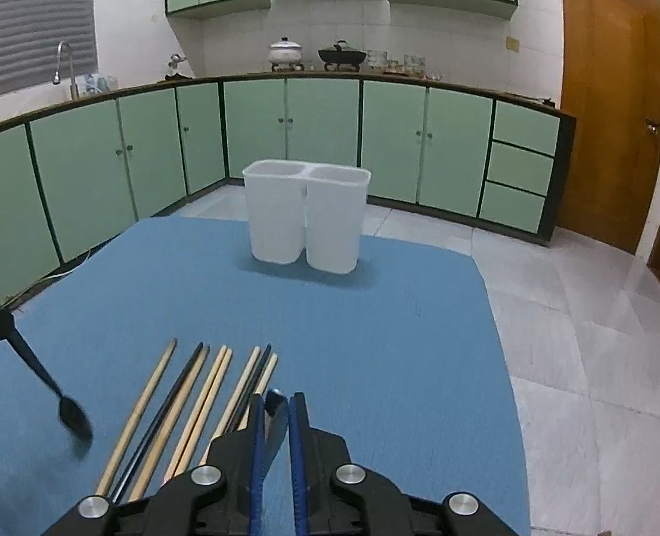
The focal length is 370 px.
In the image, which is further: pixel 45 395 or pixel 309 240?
pixel 309 240

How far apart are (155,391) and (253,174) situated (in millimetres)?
270

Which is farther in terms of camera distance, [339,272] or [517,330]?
[517,330]

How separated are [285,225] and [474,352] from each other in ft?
0.885

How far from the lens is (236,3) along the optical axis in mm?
2074

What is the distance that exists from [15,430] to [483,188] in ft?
7.053

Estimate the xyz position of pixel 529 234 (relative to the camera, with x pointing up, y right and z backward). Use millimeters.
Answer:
(226, 1175, -1920)

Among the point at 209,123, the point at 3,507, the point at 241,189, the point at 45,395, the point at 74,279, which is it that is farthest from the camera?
the point at 241,189

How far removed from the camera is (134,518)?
0.055 m

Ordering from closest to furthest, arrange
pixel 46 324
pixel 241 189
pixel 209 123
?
1. pixel 46 324
2. pixel 209 123
3. pixel 241 189

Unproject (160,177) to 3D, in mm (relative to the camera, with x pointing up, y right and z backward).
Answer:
(529, -927, -1856)

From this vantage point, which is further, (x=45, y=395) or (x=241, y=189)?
(x=241, y=189)

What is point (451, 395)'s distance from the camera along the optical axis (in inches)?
11.95

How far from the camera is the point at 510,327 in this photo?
1231 millimetres

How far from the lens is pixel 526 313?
1.319 metres

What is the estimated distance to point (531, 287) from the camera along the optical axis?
4.906 feet

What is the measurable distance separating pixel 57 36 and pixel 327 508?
8.118 ft

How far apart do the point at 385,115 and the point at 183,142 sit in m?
1.183

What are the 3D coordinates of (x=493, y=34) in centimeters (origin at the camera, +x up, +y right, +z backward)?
(156.3, 113.9, -188.8)

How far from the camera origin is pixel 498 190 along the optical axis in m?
1.890

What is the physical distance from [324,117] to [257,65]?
3.295 feet

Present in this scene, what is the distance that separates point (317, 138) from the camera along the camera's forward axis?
84.55 inches

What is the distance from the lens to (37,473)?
18.3 centimetres
